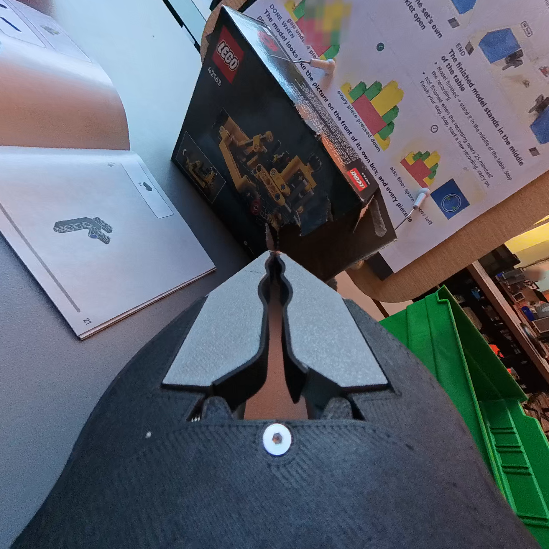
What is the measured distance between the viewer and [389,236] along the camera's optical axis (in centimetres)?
17.0

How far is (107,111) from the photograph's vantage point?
0.175 meters

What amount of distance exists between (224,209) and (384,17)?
0.218 meters

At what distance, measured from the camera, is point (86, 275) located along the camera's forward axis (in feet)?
0.447

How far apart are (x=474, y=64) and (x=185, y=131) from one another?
25.8 cm

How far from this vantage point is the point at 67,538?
38 millimetres

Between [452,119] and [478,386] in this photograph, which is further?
[478,386]

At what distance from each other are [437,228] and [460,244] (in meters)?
0.029

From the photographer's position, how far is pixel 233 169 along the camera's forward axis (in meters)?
0.193

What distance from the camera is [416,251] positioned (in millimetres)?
239

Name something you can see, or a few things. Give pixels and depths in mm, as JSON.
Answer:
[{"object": "green bin", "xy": [452, 376], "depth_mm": 201}]

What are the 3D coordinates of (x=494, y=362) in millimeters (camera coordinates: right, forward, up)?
(298, 319, -119)

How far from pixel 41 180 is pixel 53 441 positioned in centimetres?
14.1

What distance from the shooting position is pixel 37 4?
8.10 inches

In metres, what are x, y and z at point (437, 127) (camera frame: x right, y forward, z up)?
(0.150, 0.220, 0.136)

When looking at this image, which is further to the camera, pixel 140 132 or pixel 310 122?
pixel 140 132

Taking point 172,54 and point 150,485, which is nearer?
point 150,485

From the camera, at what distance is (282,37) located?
0.220 m
